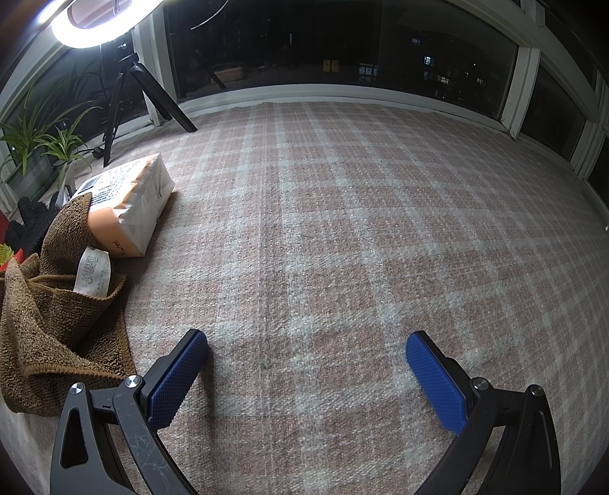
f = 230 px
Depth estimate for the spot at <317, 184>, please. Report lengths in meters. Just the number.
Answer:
0.191
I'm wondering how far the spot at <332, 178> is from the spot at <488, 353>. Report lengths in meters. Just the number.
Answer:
0.182
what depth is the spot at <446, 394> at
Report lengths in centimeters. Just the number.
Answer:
6.4
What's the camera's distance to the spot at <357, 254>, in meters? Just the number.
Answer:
0.147
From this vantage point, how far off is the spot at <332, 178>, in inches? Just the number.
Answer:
7.8
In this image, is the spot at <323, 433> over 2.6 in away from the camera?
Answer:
yes
